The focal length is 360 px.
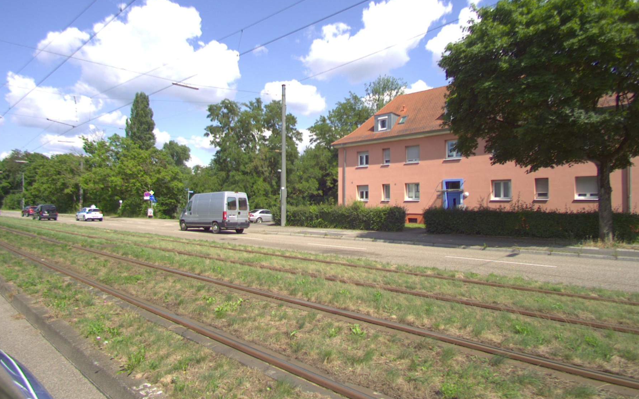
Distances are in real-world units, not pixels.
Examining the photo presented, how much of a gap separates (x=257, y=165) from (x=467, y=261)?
42915mm

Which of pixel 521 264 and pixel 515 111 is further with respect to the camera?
pixel 515 111

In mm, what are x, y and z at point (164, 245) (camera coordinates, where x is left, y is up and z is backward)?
(4998, -1455, -11373)

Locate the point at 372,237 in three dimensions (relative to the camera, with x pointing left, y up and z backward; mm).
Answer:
(-2671, -1860, -18114)

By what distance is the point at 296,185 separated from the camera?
51.8 m

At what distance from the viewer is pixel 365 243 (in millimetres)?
15782

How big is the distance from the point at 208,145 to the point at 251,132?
416 inches

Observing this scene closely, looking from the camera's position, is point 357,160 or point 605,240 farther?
point 357,160

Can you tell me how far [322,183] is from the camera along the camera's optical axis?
62831mm

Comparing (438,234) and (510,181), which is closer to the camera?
(438,234)

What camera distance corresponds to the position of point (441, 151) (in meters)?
26.4

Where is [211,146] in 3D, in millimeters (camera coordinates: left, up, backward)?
(16748, 8007, -54667)

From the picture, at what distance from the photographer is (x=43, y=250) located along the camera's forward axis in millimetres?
10249

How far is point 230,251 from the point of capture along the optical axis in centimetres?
995

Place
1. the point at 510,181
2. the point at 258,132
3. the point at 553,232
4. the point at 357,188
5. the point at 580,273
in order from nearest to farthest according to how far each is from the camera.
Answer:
1. the point at 580,273
2. the point at 553,232
3. the point at 510,181
4. the point at 357,188
5. the point at 258,132

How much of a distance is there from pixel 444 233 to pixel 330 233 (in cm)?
627

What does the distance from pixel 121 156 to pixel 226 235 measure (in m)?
42.4

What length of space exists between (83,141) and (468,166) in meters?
59.9

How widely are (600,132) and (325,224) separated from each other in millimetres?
15545

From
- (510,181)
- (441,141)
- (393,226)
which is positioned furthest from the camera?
(441,141)

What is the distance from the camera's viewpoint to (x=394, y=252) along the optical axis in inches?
479

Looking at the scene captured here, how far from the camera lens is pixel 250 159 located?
48712 millimetres

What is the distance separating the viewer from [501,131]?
1796 cm
